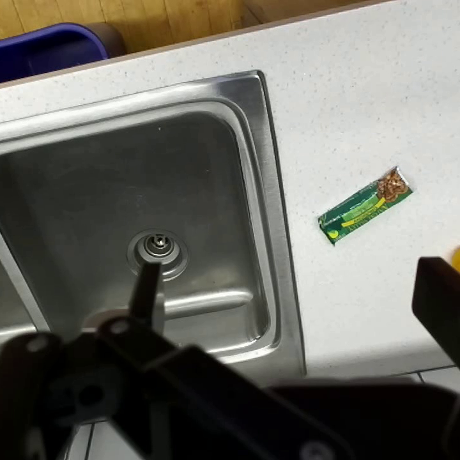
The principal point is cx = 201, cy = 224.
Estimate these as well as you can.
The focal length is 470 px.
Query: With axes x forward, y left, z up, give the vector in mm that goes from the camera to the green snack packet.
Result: (658, -233, 26)
